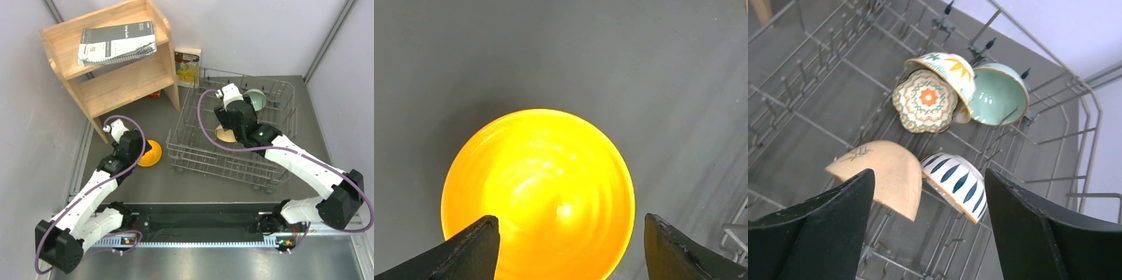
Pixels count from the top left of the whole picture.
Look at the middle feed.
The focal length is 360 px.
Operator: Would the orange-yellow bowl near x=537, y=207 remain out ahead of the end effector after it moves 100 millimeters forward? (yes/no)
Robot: No.
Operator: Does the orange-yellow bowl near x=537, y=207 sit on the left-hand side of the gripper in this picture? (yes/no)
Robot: Yes.
